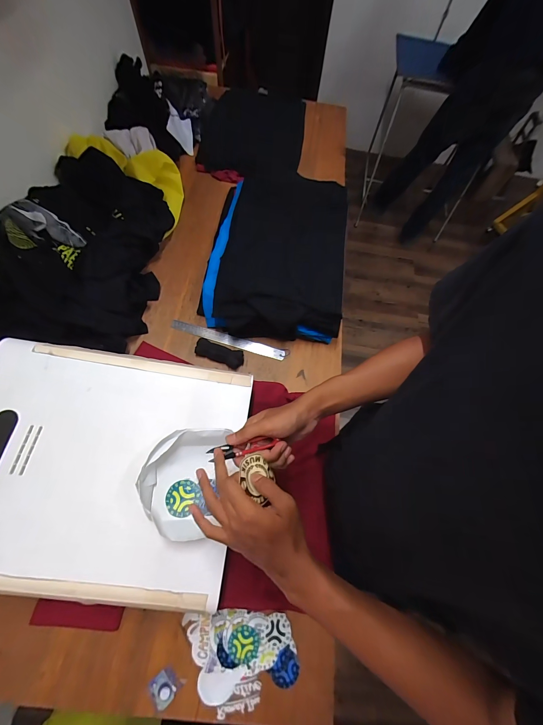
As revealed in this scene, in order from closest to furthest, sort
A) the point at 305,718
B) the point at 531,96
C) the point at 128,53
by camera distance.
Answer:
the point at 305,718 < the point at 128,53 < the point at 531,96

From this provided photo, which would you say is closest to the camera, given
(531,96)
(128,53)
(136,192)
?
(136,192)

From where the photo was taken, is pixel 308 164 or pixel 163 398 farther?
pixel 308 164

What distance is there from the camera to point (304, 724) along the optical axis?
490 millimetres

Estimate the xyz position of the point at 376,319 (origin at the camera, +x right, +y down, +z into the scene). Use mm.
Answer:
(672, -275, 1792)

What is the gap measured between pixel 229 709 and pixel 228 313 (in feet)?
2.558

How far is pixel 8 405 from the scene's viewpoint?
0.518 metres

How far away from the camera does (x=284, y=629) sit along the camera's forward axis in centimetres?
54.5

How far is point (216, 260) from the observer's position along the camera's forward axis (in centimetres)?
82.1

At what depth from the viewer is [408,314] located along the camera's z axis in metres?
1.832

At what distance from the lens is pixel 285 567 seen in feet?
1.085

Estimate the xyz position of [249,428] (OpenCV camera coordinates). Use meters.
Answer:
(-0.030, 0.094, 0.405)

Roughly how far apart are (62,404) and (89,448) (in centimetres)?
10.0

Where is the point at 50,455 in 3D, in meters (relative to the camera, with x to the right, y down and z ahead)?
(-0.381, 0.160, 0.496)

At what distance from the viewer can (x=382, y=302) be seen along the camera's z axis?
6.053ft

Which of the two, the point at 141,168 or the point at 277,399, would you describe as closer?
the point at 277,399

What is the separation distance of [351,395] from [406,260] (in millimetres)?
1990

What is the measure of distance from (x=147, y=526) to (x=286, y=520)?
26.3 centimetres

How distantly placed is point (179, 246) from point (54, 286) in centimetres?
35.4

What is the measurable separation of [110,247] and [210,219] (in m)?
0.373

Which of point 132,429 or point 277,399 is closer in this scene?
point 132,429

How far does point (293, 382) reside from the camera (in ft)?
2.514

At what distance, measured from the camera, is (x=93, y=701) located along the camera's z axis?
0.487m
